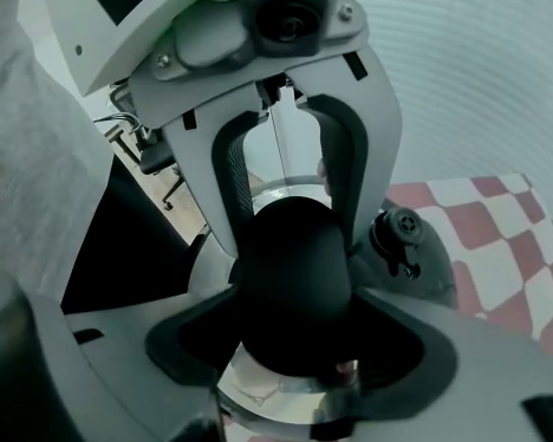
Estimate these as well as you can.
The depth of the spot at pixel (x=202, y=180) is 0.09 meters.
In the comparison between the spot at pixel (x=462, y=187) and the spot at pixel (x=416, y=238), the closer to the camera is the spot at pixel (x=416, y=238).
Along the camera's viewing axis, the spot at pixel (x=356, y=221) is 0.09 meters out.
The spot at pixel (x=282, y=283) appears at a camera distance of 0.10 meters.
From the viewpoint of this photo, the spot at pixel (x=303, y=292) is 0.10 meters away.
